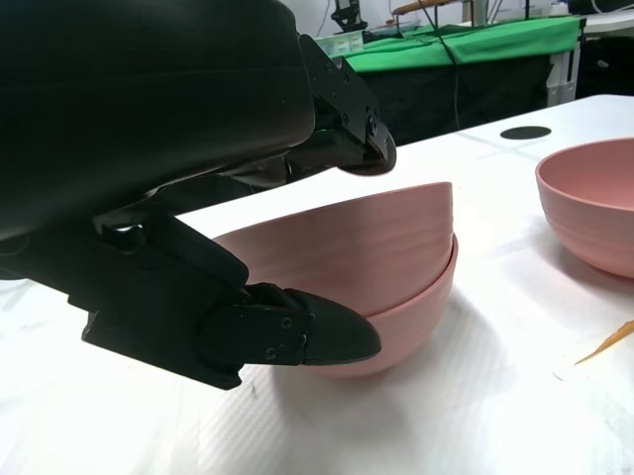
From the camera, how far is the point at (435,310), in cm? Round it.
Roughly 18 centimetres.
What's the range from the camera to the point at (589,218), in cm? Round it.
It's 20 centimetres away.
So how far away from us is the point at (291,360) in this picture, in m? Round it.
About 0.11 metres.
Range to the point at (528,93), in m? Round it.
0.91 metres, roughly.
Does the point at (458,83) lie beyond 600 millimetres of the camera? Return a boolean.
True
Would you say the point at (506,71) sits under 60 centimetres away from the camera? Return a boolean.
False
